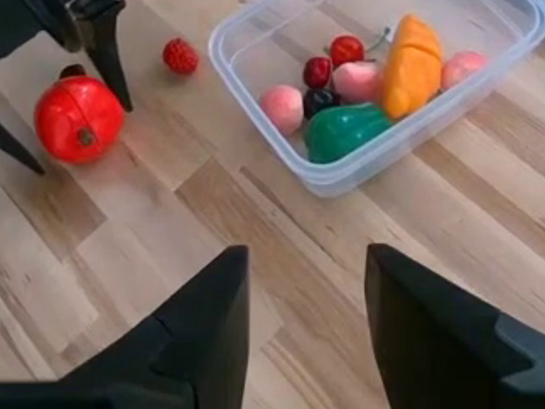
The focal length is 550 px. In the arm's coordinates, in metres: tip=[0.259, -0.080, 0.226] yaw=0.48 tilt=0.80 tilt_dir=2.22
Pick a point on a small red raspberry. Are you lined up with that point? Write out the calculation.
Small red raspberry: at (181, 56)
Where the gripper would land, going straight down: (347, 371)
Error right in the picture ≈ -0.110 m
Error up in the picture ≈ 0.220 m
Picture right, in the arm's axes = (cos(yaw), sin(yaw)) = (cos(0.48), sin(0.48)) = (0.887, 0.462)
Picture up, in the arm's axes = (-sin(yaw), cos(yaw)) = (-0.462, 0.887)
Move = error right · picture right + error up · picture up = -0.110 · (0.887, 0.462) + 0.220 · (-0.462, 0.887) = (-0.199, 0.144) m
Goal = tip + move = (0.259, -0.080) + (-0.199, 0.144) = (0.060, 0.064) m
Distance to move = √((-0.199)² + 0.144²) = 0.246 m
Lined up (within 0.02 m)? 0.246 ≥ 0.02, so no
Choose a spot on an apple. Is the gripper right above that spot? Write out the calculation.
Apple: at (80, 120)
Where the gripper would land, going straight down: (347, 371)
Error right in the picture ≈ -0.167 m
Error up in the picture ≈ 0.155 m
Picture right, in the arm's axes = (cos(yaw), sin(yaw)) = (cos(0.48), sin(0.48)) = (0.887, 0.462)
Picture up, in the arm's axes = (-sin(yaw), cos(yaw)) = (-0.462, 0.887)
Move = error right · picture right + error up · picture up = -0.167 · (0.887, 0.462) + 0.155 · (-0.462, 0.887) = (-0.220, 0.060) m
Goal = tip + move = (0.259, -0.080) + (-0.220, 0.060) = (0.039, -0.020) m
Distance to move = √((-0.220)² + 0.060²) = 0.228 m
Lined up (within 0.02 m)? 0.228 ≥ 0.02, so no
